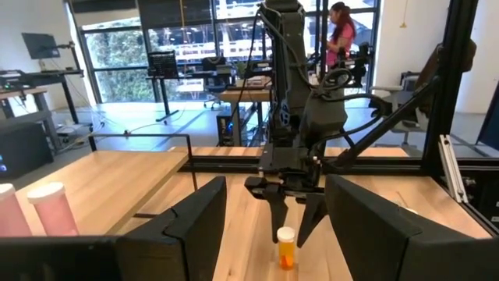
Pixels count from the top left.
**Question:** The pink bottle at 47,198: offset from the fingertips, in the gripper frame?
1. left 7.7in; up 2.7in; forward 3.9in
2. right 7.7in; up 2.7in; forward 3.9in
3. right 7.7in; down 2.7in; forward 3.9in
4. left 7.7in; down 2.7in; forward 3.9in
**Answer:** 4

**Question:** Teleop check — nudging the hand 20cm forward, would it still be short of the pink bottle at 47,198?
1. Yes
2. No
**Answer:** 2

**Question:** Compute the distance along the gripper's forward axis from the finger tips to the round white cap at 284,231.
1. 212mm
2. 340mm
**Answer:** 1

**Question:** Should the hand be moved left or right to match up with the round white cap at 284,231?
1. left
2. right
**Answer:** 2

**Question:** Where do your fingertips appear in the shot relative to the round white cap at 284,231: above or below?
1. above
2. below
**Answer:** 1

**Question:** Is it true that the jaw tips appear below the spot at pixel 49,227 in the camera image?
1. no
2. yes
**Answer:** 1

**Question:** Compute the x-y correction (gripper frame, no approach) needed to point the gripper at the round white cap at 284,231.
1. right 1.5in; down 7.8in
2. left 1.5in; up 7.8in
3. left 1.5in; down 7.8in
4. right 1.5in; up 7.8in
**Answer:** 1

